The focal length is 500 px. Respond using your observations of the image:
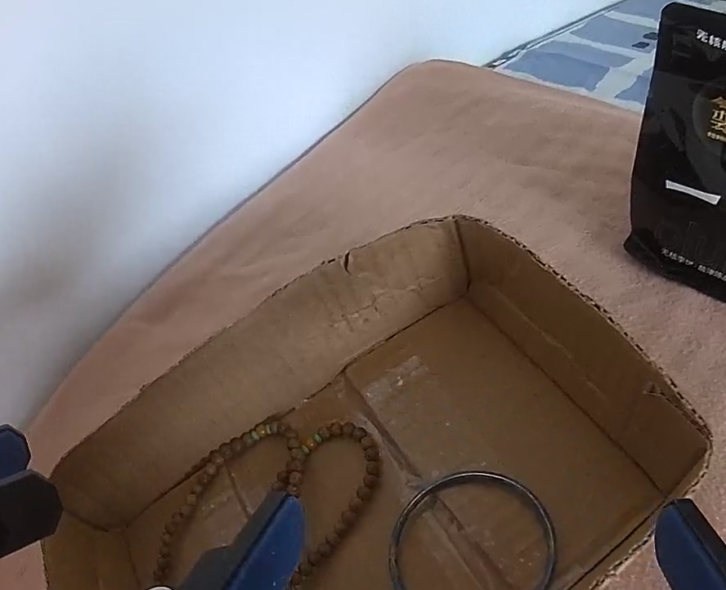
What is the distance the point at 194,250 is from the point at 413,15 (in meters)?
0.311

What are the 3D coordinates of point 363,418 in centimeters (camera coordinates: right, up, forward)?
(-0.1, -6.1, 24.4)

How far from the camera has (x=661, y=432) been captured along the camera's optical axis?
0.160 metres

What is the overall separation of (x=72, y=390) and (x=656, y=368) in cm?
37.8

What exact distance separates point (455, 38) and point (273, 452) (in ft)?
1.547

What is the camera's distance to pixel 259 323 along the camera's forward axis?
23.6 cm

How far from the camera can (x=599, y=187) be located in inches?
12.50

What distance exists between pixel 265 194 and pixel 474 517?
12.21 inches

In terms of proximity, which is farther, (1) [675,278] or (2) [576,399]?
(1) [675,278]

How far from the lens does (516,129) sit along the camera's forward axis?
385 mm

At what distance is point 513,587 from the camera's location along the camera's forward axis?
0.170 m

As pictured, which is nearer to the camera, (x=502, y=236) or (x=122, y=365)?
(x=502, y=236)

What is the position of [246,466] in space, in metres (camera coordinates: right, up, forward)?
(-0.063, -0.086, 0.247)

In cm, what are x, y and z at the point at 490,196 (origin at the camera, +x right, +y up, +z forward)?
(8.6, 7.0, 33.8)

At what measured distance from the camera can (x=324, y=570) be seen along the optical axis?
19.9 centimetres

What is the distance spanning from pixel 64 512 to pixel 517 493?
22.8 centimetres

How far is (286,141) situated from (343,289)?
9.59 inches

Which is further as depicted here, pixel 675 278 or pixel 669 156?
pixel 675 278

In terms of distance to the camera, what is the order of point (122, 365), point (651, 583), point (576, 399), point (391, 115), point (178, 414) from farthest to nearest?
point (391, 115) > point (122, 365) > point (178, 414) > point (576, 399) > point (651, 583)

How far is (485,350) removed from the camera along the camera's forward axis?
0.250 meters

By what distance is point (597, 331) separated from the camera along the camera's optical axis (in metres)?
0.181

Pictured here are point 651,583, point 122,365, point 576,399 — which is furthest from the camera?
point 122,365

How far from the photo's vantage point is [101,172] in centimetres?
33.9
